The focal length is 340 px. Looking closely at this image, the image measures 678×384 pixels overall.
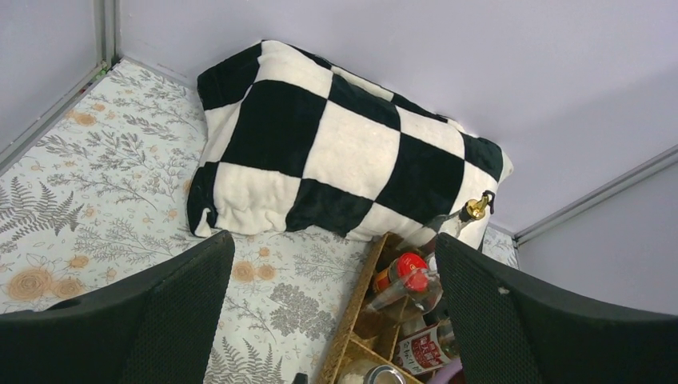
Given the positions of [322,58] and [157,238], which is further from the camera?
[322,58]

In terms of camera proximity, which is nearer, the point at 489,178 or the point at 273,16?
the point at 273,16

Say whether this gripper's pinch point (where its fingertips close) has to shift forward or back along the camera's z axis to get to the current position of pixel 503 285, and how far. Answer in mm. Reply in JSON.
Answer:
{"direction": "back", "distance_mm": 59}

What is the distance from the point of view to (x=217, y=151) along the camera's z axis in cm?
59.6

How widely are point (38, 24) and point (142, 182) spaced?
0.894ft

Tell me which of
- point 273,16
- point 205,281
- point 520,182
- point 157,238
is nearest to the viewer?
point 205,281

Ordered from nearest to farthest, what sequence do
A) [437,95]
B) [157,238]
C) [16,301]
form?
[16,301] < [157,238] < [437,95]

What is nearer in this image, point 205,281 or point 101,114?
point 205,281

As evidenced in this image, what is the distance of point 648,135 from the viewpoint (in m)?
0.759

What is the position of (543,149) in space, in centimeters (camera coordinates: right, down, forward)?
(48.8, -11.2, 82.2)

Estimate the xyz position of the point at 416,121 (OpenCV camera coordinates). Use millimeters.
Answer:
(152, -150, 693)

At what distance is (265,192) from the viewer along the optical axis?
59.2 cm

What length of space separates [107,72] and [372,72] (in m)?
0.547

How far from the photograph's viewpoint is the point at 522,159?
0.855 metres

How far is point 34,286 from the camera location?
0.446 metres

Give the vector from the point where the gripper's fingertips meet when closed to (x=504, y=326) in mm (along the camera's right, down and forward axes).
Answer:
(44, 15, -61)

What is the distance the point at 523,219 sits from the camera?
101.7cm

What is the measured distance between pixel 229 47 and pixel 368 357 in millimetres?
646

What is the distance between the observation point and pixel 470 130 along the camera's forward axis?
81.0cm

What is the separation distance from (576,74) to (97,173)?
0.908 m

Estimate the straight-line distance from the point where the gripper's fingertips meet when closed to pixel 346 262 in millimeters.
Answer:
561

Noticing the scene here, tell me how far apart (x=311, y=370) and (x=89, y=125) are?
0.570 meters

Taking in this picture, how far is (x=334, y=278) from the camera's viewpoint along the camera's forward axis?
2.183 feet

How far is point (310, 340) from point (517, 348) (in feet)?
1.790

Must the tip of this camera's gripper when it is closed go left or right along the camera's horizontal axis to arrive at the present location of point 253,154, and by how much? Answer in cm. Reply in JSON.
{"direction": "left", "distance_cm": 14.4}

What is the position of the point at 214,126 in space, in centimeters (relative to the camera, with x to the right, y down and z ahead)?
(-24.7, -13.5, 67.1)

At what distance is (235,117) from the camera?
605 millimetres
